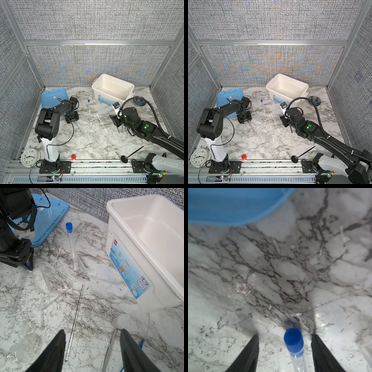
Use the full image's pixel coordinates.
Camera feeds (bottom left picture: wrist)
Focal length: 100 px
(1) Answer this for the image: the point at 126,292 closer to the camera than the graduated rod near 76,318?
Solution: no
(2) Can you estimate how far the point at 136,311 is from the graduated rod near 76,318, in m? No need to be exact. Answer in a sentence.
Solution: As the crow flies, the graduated rod near 76,318 to the point at 136,311 is 0.19 m.
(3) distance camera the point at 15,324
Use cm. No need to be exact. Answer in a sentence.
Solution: The point at 15,324 sits 28 cm from the camera.
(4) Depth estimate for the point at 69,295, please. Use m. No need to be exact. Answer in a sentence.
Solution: From where the picture was taken, the point at 69,295 is about 0.33 m away.
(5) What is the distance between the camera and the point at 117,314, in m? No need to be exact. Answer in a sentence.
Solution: The range from the camera to the point at 117,314 is 0.32 m.
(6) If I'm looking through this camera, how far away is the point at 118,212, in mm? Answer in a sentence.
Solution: The camera sees the point at 118,212 at a depth of 329 mm.
